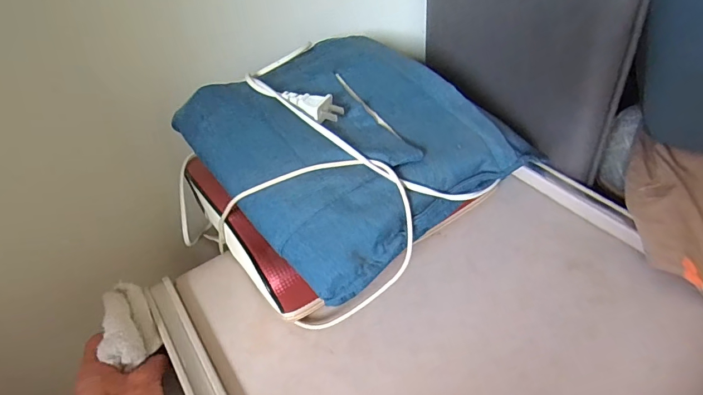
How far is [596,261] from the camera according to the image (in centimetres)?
41.4

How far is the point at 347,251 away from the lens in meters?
0.321

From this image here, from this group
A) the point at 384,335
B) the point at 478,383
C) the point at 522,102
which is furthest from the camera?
the point at 522,102

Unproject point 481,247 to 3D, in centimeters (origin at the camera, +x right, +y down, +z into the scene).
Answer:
(13.4, 5.2, 43.7)

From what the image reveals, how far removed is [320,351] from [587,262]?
0.893ft

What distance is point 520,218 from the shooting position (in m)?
0.464

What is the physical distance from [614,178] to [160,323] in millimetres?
542

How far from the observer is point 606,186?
1.781 ft

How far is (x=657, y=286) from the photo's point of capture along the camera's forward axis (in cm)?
38.6

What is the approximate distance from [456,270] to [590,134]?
0.698ft

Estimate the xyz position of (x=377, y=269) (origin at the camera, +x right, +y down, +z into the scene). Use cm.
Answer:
(2.0, 5.5, 32.4)

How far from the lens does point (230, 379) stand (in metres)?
0.358

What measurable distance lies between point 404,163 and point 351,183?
5.1 cm

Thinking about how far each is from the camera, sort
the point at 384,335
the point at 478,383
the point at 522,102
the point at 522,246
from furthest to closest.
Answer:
the point at 522,102 > the point at 522,246 > the point at 384,335 > the point at 478,383

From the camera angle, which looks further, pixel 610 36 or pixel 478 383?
pixel 610 36

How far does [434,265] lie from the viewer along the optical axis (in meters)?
0.429

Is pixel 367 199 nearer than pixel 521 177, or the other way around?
pixel 367 199

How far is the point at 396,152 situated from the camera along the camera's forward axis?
36.3cm

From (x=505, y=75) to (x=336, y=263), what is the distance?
1.111 ft

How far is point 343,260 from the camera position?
1.047ft

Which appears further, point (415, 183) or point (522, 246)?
point (522, 246)

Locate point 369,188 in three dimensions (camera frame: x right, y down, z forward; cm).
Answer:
(1.4, -0.7, 34.5)

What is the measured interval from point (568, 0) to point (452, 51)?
177mm
